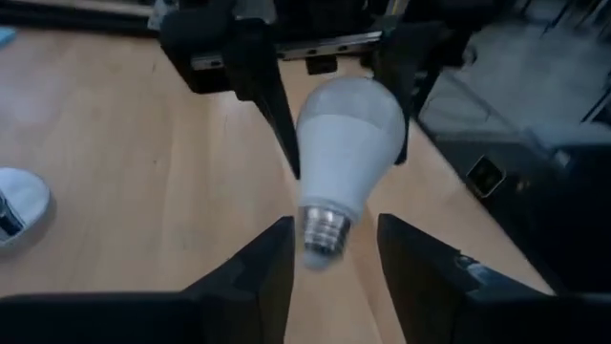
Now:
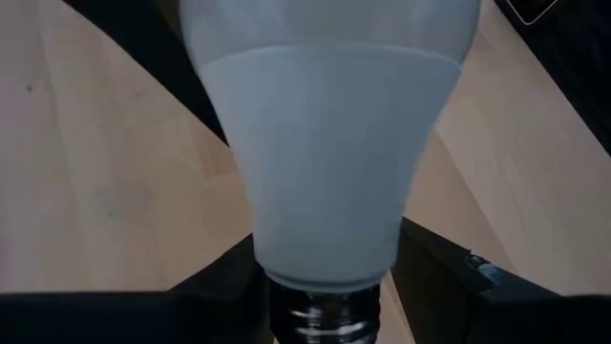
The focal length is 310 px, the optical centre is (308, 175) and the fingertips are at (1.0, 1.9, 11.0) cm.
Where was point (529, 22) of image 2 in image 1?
[485, 195]
